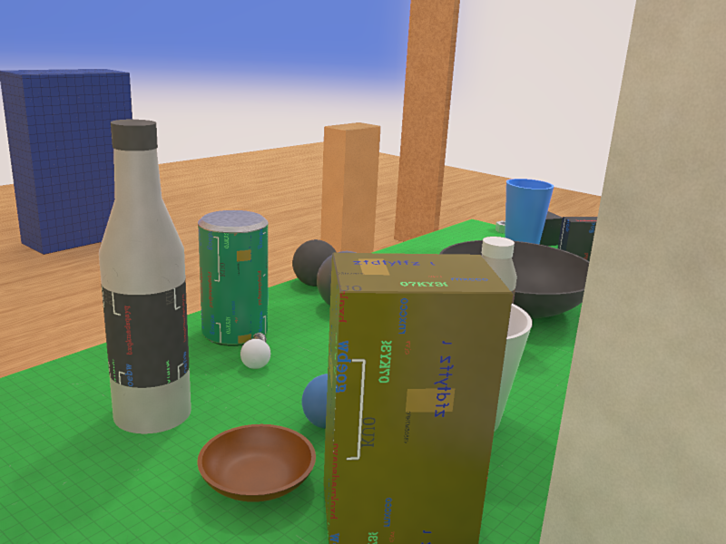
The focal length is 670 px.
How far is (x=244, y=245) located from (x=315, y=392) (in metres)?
0.174

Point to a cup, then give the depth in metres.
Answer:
(526, 208), 0.938 metres

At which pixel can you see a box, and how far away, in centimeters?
[411,395], 37.9 centimeters

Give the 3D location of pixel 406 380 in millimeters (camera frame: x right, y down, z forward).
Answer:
(24, 60, 375)

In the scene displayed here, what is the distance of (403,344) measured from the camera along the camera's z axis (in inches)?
14.45

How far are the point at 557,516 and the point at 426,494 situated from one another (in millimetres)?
164

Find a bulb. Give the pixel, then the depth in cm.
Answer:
(256, 352), 60.5 cm

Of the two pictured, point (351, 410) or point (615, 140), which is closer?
point (615, 140)

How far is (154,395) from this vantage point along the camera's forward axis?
50.7cm

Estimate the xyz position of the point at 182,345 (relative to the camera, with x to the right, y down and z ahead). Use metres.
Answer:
(-0.137, 0.056, 0.514)

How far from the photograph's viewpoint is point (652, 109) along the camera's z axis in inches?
7.63

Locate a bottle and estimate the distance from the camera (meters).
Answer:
(143, 291), 0.477 meters

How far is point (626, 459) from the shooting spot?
21.9cm

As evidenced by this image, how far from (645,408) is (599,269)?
4.5cm

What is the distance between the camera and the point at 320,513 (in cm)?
44.2

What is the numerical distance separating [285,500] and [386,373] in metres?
0.142

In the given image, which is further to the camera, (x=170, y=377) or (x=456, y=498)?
(x=170, y=377)

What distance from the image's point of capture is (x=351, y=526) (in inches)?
16.01

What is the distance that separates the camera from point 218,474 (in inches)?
18.33

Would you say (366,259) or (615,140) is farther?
(366,259)

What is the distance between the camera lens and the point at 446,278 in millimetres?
378
